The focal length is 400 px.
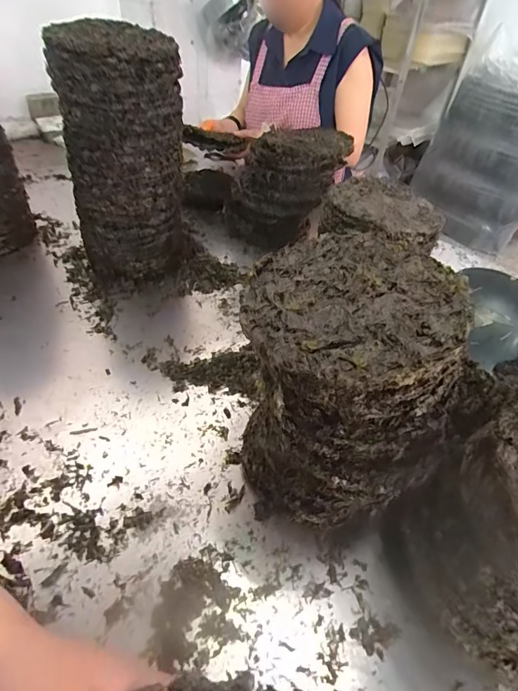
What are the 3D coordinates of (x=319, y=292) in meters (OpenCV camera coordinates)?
(0.056, -0.048, 0.369)

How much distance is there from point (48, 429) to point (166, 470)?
182 millimetres

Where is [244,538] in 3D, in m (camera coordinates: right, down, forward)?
(-0.018, 0.230, 0.477)

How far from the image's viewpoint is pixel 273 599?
435 millimetres

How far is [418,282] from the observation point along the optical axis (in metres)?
0.37

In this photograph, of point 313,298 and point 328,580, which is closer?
point 313,298

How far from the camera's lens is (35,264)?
0.86m

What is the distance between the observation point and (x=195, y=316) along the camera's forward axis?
0.77 m

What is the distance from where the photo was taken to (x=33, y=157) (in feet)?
3.99

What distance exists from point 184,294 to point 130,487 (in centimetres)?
41.4

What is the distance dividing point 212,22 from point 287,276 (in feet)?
4.99

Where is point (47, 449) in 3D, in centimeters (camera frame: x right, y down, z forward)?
(-28.4, 14.1, 54.2)

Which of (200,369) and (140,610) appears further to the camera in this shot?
(200,369)

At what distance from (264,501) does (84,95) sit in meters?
0.63

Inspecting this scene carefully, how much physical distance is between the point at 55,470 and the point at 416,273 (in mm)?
493

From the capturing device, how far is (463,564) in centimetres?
36.8

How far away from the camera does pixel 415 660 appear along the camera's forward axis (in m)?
0.41

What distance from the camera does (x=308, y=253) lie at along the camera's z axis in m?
0.41

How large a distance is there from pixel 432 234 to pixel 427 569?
0.48m

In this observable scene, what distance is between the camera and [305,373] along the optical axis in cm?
31.0

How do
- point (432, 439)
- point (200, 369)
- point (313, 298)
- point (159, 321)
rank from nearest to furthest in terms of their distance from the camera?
point (313, 298) < point (432, 439) < point (200, 369) < point (159, 321)

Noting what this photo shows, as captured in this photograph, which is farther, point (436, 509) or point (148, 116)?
point (148, 116)

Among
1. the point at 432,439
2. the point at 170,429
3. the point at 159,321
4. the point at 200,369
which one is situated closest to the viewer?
the point at 432,439
